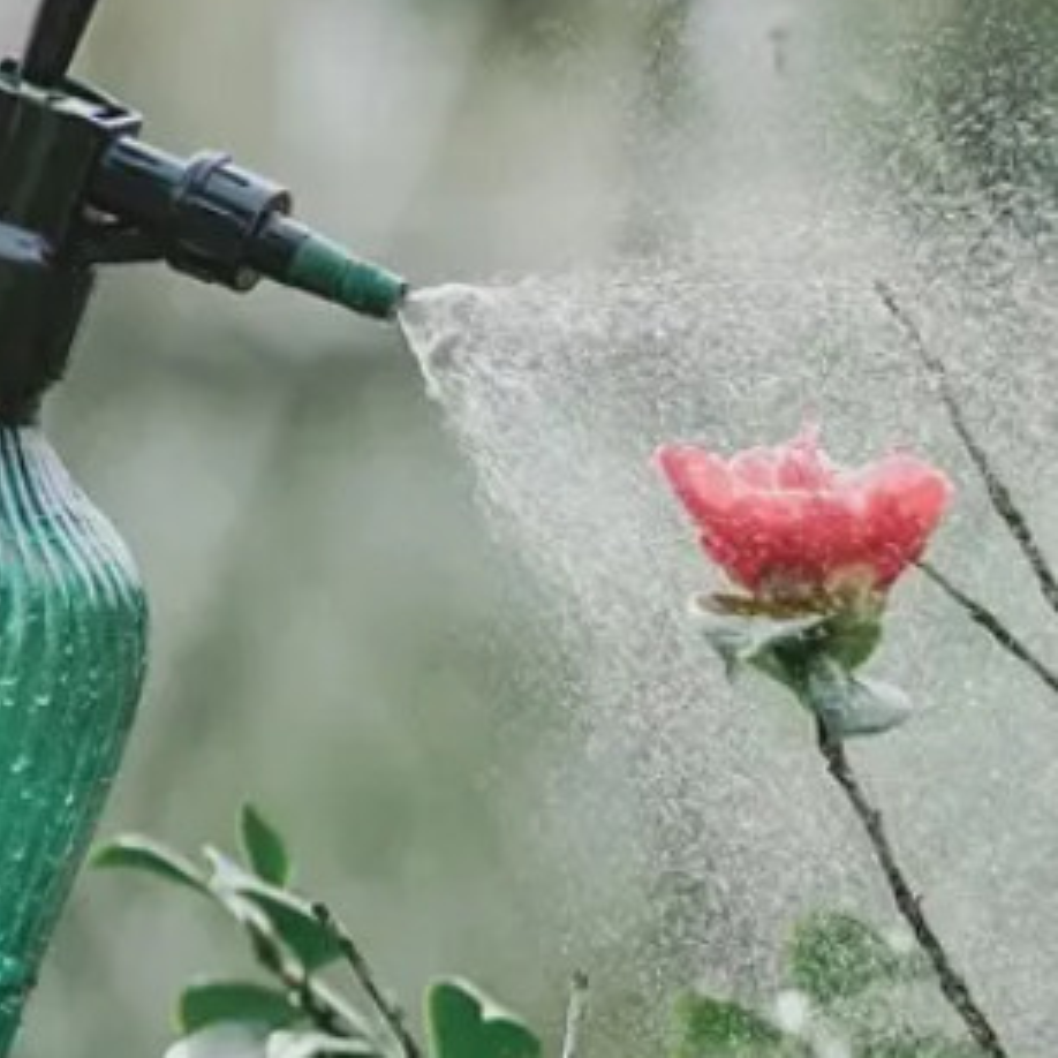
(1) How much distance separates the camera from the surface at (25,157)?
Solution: 113.7 cm
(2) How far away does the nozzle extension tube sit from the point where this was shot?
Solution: 113.0 cm
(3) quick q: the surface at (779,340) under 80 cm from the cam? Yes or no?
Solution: no
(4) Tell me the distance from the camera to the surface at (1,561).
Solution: 115.3 cm
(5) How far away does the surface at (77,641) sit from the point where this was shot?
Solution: 115.9 cm
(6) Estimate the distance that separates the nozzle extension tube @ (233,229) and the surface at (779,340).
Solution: 15.4 cm
